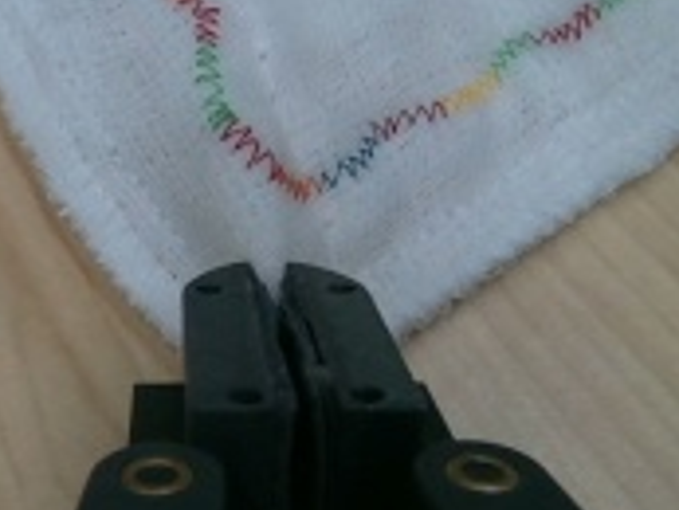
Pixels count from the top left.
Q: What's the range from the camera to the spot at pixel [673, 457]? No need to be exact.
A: 12 centimetres
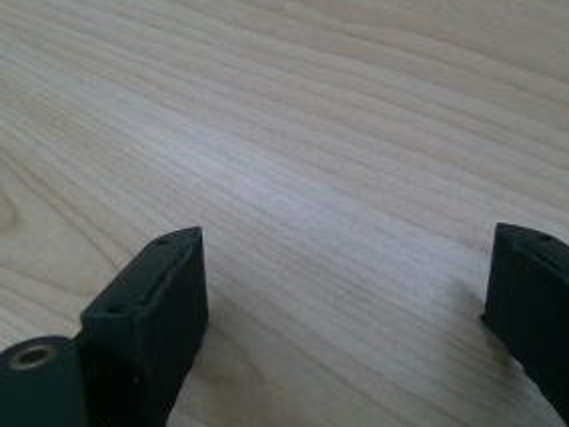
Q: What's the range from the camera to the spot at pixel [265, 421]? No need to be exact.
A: 9 centimetres
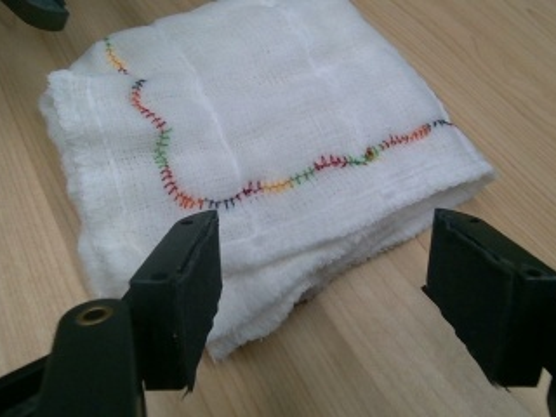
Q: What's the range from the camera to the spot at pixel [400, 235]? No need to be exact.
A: 15 centimetres
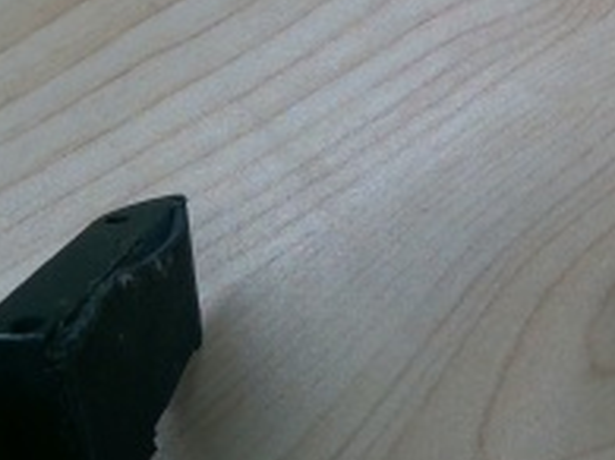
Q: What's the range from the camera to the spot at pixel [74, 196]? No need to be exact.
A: 12 centimetres
